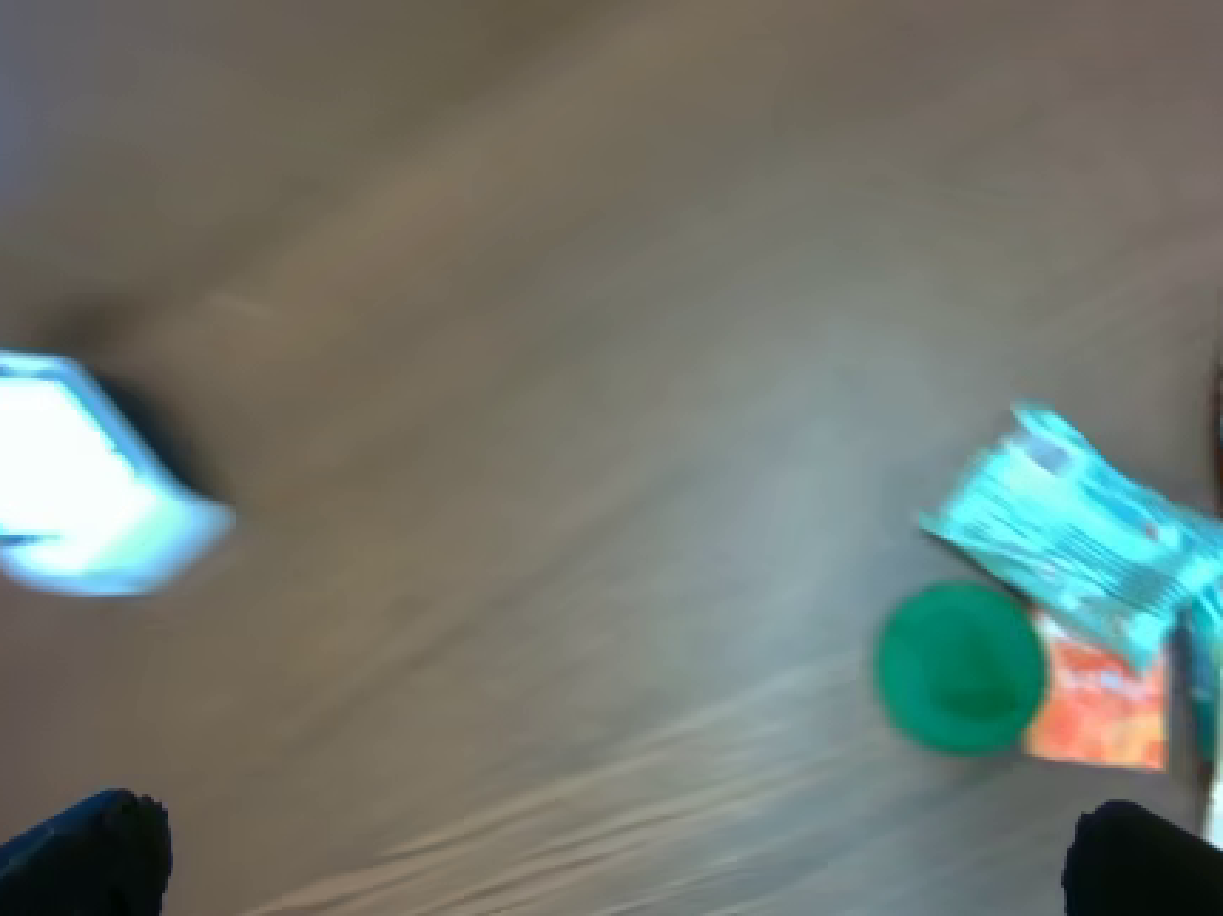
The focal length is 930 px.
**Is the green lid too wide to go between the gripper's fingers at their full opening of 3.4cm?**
yes

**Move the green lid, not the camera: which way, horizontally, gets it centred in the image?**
left

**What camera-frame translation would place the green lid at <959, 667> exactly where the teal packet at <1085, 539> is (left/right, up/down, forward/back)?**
right by 6.7cm, up by 4.8cm, forward by 3.8cm

